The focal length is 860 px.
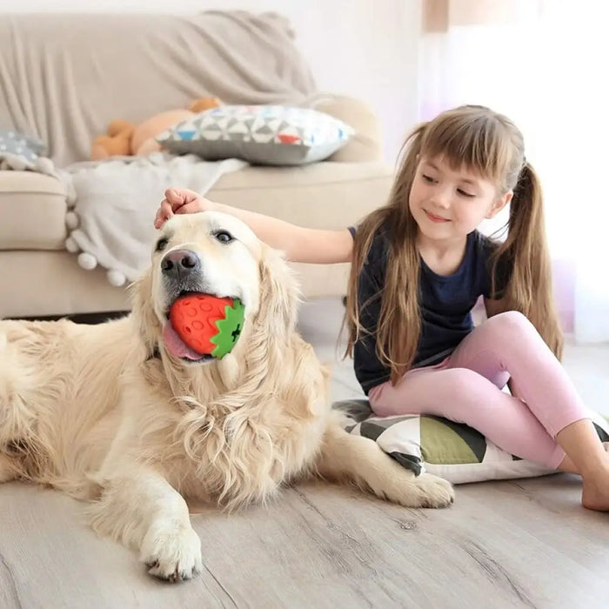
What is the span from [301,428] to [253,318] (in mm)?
234

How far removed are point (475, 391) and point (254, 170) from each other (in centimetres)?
138

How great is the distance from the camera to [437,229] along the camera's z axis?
190 cm

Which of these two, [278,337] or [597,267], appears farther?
[597,267]

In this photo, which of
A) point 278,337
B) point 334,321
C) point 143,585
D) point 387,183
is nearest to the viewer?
point 143,585

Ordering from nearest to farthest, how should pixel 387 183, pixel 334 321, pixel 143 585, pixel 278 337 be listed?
pixel 143 585 < pixel 278 337 < pixel 387 183 < pixel 334 321

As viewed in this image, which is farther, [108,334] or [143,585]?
[108,334]

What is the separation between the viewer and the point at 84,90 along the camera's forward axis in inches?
146

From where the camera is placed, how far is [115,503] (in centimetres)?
156

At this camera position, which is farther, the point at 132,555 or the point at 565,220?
the point at 565,220

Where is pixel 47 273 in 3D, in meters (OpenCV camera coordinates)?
(-0.82, -0.10, 2.74)

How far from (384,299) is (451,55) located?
246cm

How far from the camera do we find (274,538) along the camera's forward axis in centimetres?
152

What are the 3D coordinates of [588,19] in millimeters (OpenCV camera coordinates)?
(1098, -1102, 3320)

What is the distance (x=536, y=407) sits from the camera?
1756 millimetres

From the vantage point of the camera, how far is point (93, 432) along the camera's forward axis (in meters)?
1.82

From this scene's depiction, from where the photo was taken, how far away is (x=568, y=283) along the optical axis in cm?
351

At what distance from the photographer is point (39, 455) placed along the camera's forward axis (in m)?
1.88

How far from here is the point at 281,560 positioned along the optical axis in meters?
1.43

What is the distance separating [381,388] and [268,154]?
1.16 metres

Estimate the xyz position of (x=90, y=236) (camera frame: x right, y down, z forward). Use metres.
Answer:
(-0.67, -0.21, 2.70)

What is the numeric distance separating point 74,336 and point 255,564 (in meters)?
0.83

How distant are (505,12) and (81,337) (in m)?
2.57
